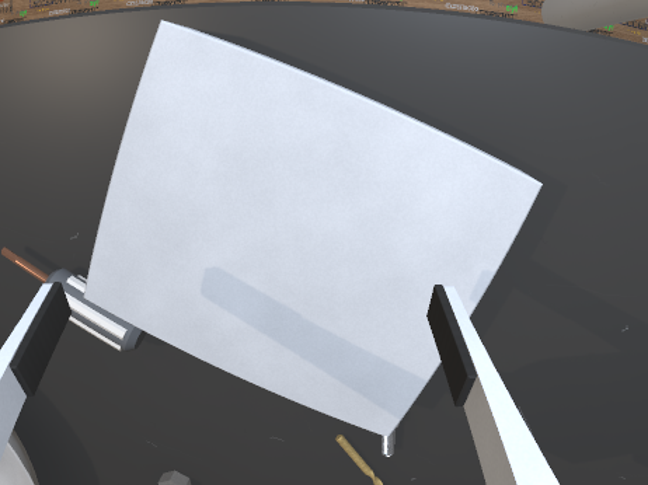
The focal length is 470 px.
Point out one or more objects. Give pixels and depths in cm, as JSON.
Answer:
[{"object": "screwdriver", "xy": [84, 310], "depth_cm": 17.8}, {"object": "nut", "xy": [177, 481], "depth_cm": 22.3}, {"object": "box", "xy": [295, 227], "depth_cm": 14.7}]

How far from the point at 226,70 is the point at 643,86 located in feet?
0.51

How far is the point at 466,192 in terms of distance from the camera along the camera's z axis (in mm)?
137

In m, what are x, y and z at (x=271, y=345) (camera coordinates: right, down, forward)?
(-0.018, 0.037, 0.162)

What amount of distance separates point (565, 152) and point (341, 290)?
9.7 cm

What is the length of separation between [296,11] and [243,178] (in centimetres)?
6.4

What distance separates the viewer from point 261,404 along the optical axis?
0.20 m

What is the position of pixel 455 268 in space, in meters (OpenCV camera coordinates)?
(0.042, 0.009, 0.146)

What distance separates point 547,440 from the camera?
0.20m

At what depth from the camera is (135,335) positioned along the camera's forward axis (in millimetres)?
182

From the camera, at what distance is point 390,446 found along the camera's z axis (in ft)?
0.65

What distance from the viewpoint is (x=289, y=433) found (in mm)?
209

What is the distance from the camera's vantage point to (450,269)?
0.15 meters

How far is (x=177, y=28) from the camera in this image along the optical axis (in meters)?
0.13

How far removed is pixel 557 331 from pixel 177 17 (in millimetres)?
198
